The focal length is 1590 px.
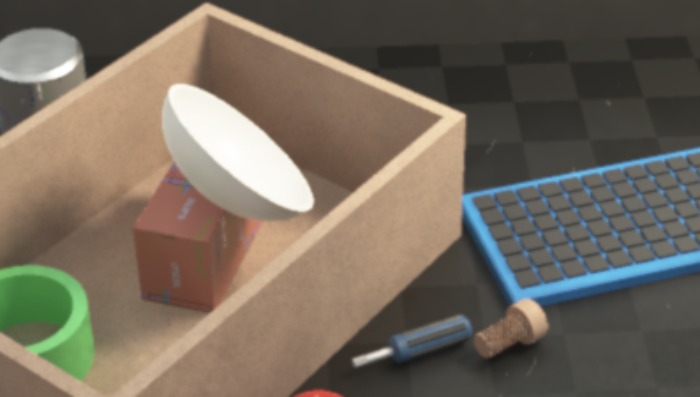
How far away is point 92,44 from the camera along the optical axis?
171.7cm

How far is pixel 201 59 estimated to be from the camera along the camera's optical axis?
4.354 ft

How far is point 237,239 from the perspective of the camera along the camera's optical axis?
1224 millimetres

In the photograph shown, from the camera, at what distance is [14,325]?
1198 mm

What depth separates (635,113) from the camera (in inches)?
54.98

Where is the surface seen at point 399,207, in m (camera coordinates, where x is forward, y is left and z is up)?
(1.168, -0.036, -0.006)

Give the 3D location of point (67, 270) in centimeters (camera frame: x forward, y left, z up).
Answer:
(124.4, 21.8, -5.6)

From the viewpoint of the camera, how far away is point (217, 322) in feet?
3.378

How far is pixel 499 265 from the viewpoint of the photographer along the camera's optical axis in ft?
4.019

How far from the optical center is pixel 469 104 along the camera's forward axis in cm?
140.9

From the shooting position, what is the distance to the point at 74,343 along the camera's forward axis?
1129 millimetres

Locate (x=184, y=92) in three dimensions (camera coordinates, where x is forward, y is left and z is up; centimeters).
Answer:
(118.3, 12.3, 7.8)

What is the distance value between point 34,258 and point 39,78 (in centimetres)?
14.1
